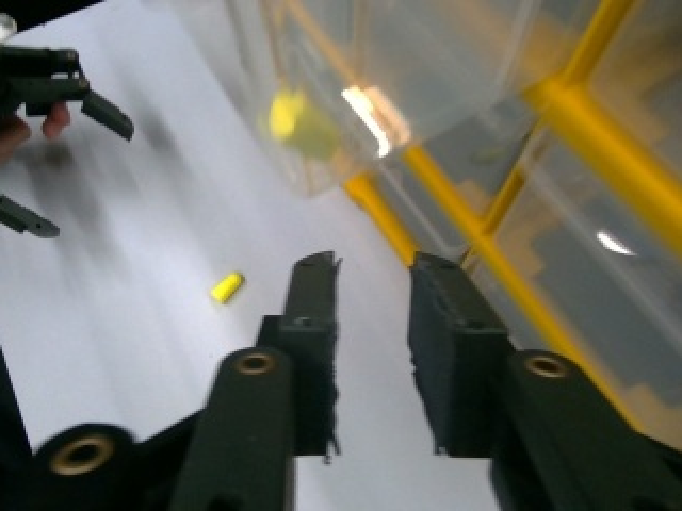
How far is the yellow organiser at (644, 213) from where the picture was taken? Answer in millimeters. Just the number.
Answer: 134
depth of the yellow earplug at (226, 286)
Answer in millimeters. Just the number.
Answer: 339
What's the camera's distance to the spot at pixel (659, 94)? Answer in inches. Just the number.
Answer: 4.7
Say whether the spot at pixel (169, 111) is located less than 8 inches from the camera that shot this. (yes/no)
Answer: no
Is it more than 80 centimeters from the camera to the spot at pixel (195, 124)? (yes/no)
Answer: no
